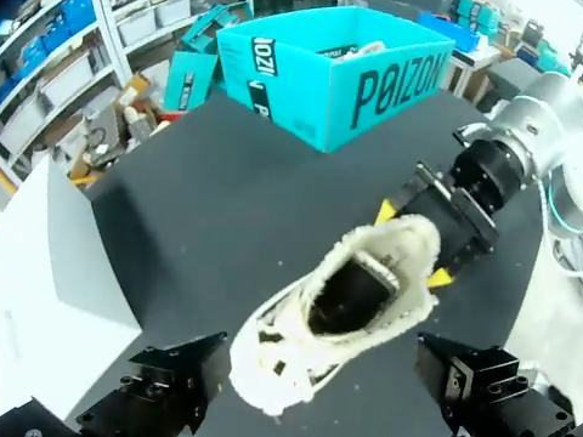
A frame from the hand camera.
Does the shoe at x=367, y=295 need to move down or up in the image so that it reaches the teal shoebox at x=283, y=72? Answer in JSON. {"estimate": "up"}
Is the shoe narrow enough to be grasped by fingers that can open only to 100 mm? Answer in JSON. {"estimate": true}
